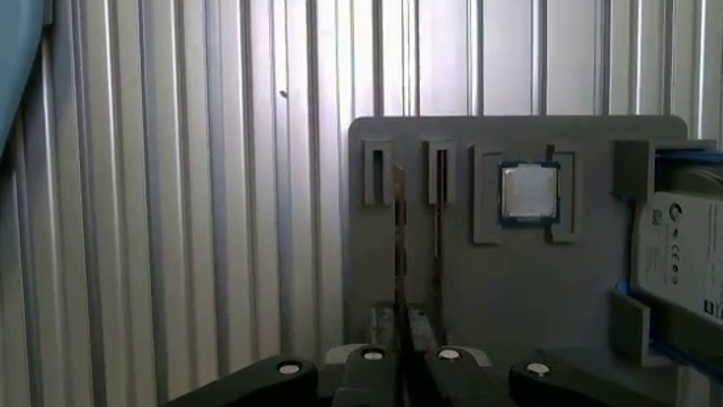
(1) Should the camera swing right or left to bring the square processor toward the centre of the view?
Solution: right
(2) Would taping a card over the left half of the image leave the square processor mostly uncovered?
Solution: yes
